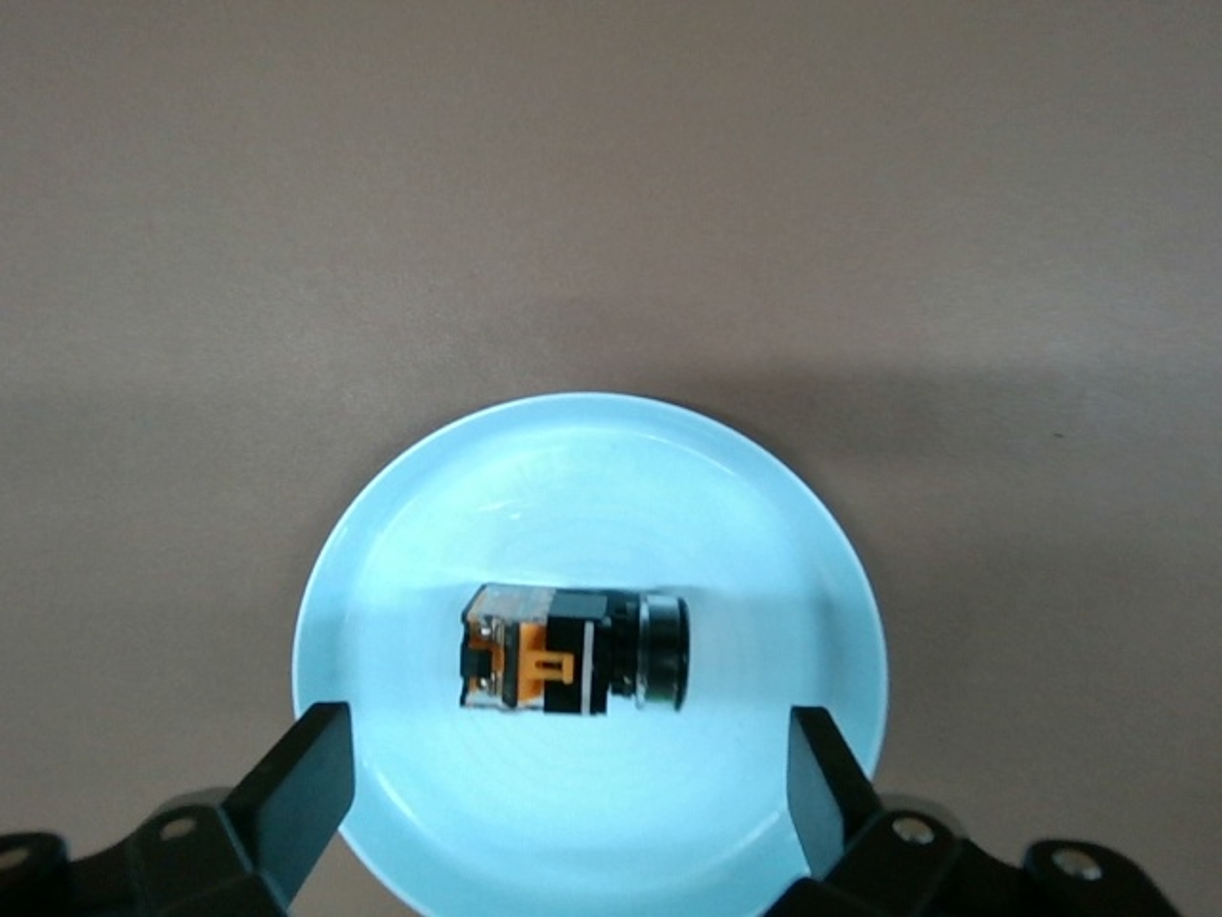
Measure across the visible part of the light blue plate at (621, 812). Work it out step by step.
Physical size: about 18.4 cm
Edge pixels: (294, 655), (883, 655)
Apparent size = 883 - 294 = 589 px
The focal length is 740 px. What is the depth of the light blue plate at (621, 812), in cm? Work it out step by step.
Depth = focal length * physical size / apparent size = 740 * 18.4 / 589 = 23.1 cm
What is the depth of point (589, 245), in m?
0.236
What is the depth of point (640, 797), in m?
0.248
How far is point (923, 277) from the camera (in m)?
0.234
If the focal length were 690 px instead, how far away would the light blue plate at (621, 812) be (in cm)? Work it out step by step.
Depth = focal length * physical size / apparent size = 690 * 18.4 / 589 = 21.6 cm
